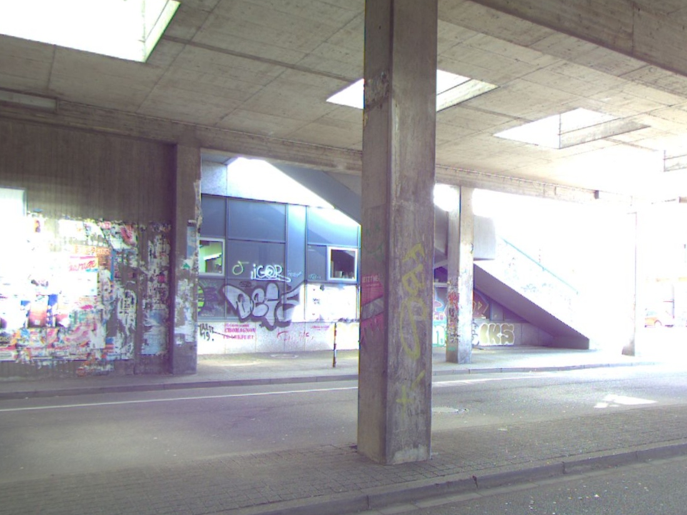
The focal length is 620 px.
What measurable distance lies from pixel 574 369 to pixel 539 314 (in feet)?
22.0

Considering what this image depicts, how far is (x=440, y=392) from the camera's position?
995cm

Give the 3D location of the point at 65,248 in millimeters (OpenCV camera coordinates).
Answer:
(-5111, -141, 11802)

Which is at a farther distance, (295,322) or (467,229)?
(295,322)

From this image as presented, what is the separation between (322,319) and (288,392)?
7.95 metres

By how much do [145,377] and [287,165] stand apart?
6410 millimetres

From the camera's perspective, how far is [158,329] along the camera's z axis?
12487mm

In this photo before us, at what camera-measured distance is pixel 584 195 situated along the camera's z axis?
18.2 metres

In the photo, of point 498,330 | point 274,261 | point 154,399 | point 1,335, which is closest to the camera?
point 154,399

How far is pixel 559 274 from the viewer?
22.6 meters

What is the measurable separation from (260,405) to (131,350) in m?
4.61

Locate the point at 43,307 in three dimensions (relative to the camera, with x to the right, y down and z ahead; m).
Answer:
(-5.43, 0.90, 11.57)

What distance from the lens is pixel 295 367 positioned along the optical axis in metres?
13.0

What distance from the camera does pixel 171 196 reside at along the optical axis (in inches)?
495

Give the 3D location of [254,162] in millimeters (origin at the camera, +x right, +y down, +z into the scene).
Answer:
(-2411, -2475, 17228)

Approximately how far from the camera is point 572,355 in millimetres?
17039

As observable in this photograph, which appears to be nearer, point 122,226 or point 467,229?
point 122,226

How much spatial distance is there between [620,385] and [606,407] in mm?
3346

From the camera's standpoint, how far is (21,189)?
11.5 metres

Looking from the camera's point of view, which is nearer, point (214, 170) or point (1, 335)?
point (1, 335)

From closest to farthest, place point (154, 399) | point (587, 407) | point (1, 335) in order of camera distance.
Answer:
point (587, 407), point (154, 399), point (1, 335)

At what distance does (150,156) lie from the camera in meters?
12.6

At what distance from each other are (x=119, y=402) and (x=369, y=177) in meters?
5.62
